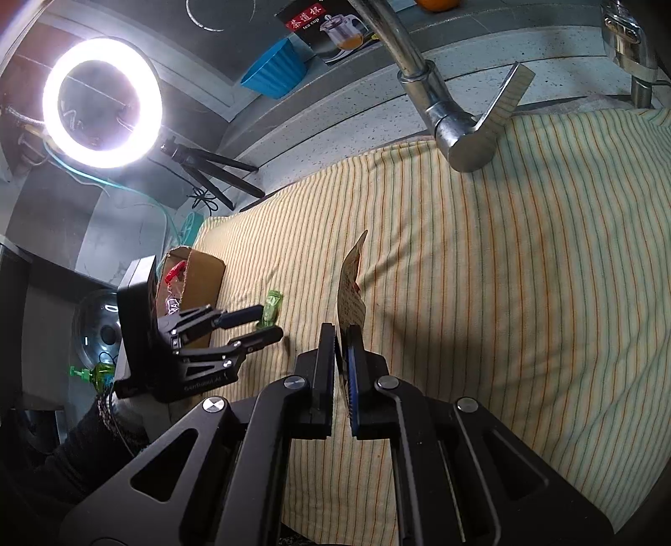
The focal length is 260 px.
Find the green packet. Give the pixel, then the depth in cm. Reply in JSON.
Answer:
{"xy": [273, 306], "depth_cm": 27.4}

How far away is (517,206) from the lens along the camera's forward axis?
0.490ft

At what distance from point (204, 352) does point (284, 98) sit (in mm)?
375

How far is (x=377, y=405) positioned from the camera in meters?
0.071

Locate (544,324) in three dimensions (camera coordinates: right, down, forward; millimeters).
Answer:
(129, 36, 119)

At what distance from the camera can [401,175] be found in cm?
22.4

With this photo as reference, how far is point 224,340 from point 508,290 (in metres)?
0.333

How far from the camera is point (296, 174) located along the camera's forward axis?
395 mm

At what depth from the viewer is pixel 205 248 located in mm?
461

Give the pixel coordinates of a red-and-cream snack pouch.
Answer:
(352, 289)

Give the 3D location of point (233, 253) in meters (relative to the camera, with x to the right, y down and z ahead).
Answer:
(-0.157, -0.018, 0.373)

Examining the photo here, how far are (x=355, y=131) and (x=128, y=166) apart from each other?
2.016 ft

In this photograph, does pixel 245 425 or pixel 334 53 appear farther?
pixel 334 53

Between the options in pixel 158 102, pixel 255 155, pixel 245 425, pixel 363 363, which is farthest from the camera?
pixel 255 155

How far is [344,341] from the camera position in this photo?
113 millimetres

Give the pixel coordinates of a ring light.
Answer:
(102, 103)

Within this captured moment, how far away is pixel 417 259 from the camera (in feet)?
0.619

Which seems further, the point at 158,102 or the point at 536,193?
the point at 158,102

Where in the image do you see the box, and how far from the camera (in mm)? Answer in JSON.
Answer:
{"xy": [201, 281], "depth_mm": 339}

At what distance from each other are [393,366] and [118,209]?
0.820m

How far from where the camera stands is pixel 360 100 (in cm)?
32.4
